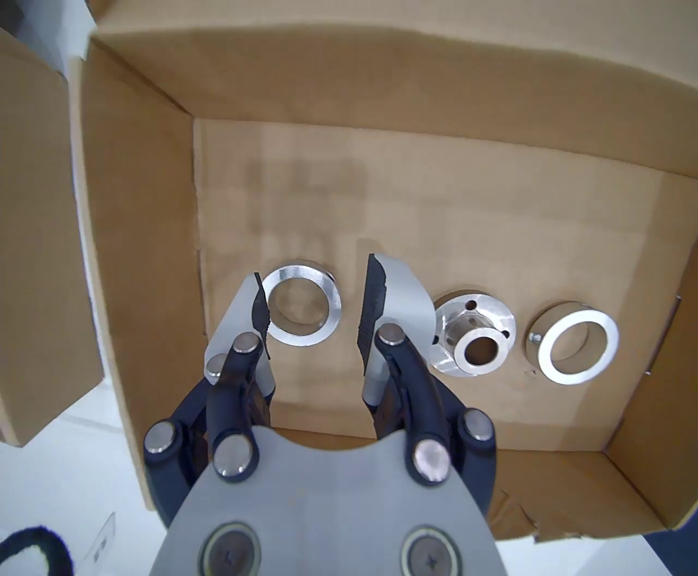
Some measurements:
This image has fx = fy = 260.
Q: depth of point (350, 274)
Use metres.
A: Approx. 0.156 m
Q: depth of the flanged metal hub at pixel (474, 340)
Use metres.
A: Approx. 0.142 m
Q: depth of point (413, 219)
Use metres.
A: Approx. 0.144 m
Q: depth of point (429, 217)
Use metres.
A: Approx. 0.143 m
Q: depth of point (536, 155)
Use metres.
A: Approx. 0.130 m
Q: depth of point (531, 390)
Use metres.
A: Approx. 0.169 m
